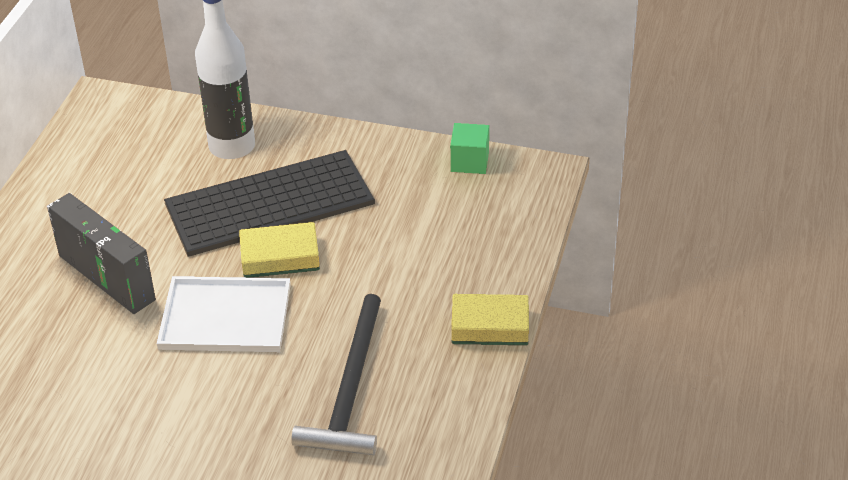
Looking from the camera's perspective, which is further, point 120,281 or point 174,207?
point 174,207

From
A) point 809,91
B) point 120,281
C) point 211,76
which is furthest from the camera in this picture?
point 809,91

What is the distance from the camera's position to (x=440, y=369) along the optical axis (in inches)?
85.64

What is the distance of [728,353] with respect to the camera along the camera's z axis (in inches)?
124.49

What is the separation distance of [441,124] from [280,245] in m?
0.774

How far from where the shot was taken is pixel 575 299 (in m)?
3.234

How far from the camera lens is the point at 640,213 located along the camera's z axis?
3472 mm

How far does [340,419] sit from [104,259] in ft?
1.419

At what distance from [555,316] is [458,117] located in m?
0.513

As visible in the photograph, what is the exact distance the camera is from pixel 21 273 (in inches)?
91.75

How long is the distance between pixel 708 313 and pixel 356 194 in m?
1.101

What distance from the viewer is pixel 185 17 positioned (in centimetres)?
300.5

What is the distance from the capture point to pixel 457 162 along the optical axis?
8.085 feet

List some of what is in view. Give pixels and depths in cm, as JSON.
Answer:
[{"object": "sponge", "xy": [279, 250], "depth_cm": 230.8}, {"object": "box", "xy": [102, 253], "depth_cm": 222.7}]

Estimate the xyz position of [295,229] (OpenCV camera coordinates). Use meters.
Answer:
(-0.192, -0.016, 2.341)

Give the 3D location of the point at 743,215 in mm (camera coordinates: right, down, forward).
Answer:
(707, -54, 3461)

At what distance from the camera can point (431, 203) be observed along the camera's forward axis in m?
2.427

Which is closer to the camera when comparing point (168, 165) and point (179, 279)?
point (179, 279)
